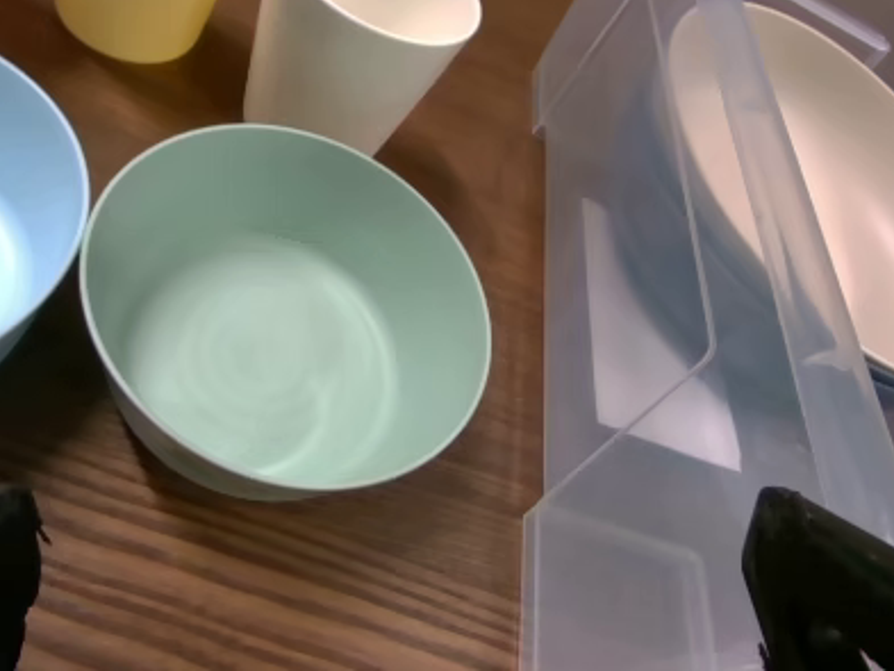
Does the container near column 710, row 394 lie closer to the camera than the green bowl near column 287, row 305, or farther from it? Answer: Closer
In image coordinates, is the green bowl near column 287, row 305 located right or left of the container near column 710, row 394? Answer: Left
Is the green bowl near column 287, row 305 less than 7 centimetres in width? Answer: No
